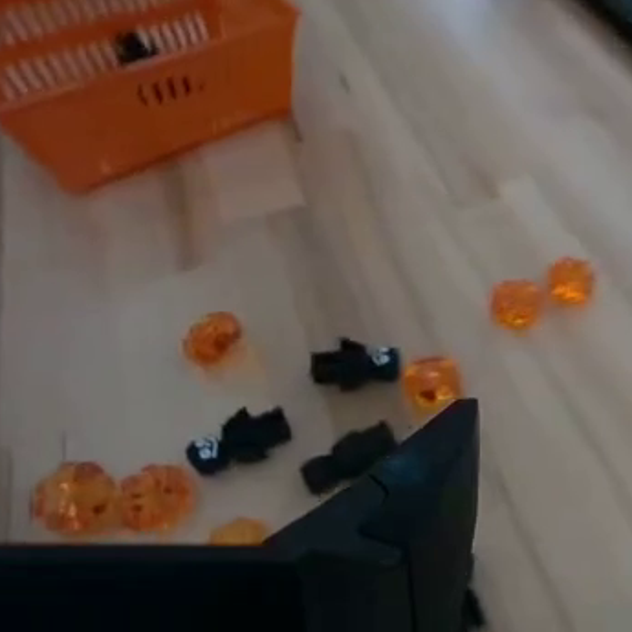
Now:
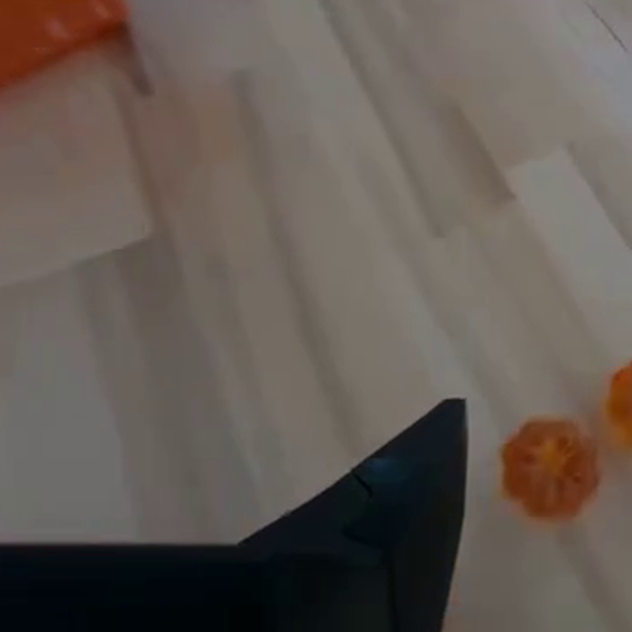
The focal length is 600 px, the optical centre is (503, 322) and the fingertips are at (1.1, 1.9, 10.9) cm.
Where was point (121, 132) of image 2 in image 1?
[288, 158]
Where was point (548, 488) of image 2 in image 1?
[514, 313]
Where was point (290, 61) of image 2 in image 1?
[378, 129]
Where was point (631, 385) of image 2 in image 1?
[562, 271]
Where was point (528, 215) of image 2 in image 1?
[509, 203]
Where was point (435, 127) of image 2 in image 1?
[458, 162]
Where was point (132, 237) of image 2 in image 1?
[296, 202]
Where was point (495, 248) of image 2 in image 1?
[490, 216]
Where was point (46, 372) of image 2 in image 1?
[252, 259]
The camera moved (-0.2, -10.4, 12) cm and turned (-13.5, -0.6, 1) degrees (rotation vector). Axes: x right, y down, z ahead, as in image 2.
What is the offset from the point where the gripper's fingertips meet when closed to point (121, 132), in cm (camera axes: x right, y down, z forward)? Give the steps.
In image 1: (288, 158)
Lens distortion: small
Corrected for the turn = (288, 158) rotated by (13.5, 0.6, -1) degrees = (270, -2)
Disparity in x = 270 - 121 = 149 px
Pixels from centre = 270 - 503 = -233 px
Depth = (focal length * move right - pixels from centre * move ahead) / disparity = (600 * (-0.2) - (-233) * 12) / 149 = (-120 - (-2796)) / 149 = 2676 / 149 = 18.0 cm
Right of the camera: about -11.6 cm
Down from the camera: about -5.8 cm
From the fingertips = (right, down, depth) - fingertips = (-11.6, -5.8, 18.0) - (1.1, 1.9, 10.9) = (-12.7, -7.7, 7.1) cm
Between the fingers? no
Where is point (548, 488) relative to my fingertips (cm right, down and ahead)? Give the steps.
In image 1: (514, 313)
Lens distortion: small
Corrected for the turn = (514, 313) rotated by (13.5, 0.6, -1) degrees = (519, 168)
Disparity in y = 168 - 488 = -320 px
Pixels from centre = 168 - 322 = -154 px
Depth = (focal length * move down - pixels from centre * move ahead) / disparity = (600 * (-10.4) - (-154) * 12) / (-320) = (-6240 - (-1848)) / (-320) = -4392 / (-320) = 13.7 cm
Right of the camera = (x - centre x) * depth / focal length = (548 - 503) * 13.7 / 600 = 1.0 cm
Down from the camera = (y - centre y) * depth / focal length = (488 - 322) * 13.7 / 600 = 3.8 cm
From the fingertips = (right, down, depth) - fingertips = (1.0, 3.8, 13.7) - (1.1, 1.9, 10.9) = (-0.1, 1.9, 2.8) cm
Between the fingers? no
